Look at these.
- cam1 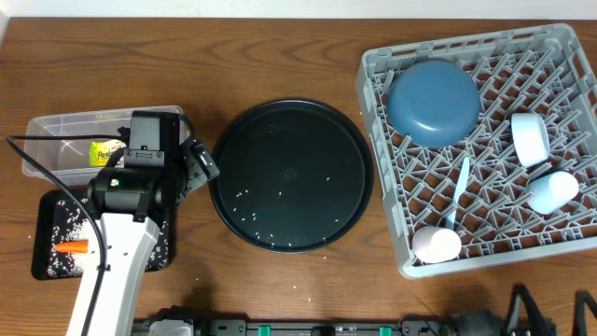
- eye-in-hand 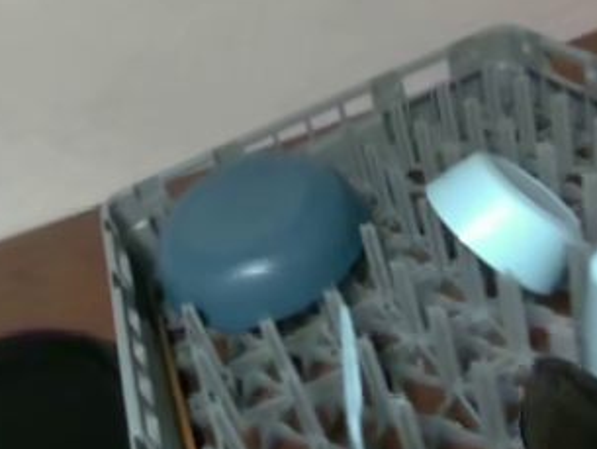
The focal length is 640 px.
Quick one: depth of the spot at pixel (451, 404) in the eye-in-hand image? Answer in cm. 47.8 cm
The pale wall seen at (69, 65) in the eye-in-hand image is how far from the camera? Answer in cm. 75.1 cm
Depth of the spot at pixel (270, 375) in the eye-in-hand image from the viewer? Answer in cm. 54.9 cm
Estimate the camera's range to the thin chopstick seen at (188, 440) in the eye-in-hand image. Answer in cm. 50.4 cm
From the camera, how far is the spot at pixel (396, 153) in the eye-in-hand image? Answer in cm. 72.0 cm
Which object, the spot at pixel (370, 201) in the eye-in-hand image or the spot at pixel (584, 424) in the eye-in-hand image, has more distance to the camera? The spot at pixel (370, 201) in the eye-in-hand image
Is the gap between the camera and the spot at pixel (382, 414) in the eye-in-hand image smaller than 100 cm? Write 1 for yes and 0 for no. 1
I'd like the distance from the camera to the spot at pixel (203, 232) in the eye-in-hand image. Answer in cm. 55.8 cm
